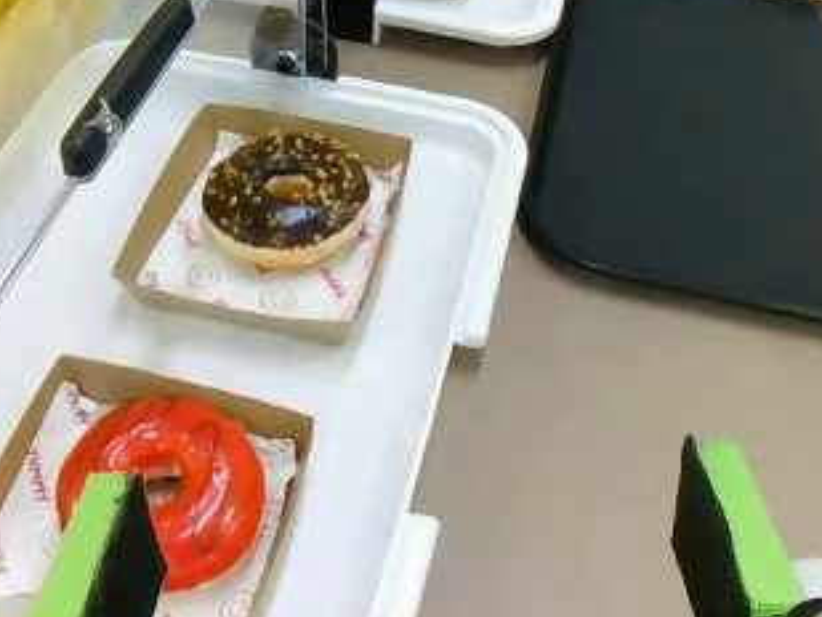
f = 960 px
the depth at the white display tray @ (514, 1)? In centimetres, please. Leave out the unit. 70.4
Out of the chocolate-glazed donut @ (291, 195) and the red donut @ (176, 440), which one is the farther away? chocolate-glazed donut
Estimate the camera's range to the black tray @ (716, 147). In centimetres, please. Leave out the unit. 61.0
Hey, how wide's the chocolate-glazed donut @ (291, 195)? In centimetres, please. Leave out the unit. 9.0
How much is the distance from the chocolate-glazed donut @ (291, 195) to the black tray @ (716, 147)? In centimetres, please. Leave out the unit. 29.0
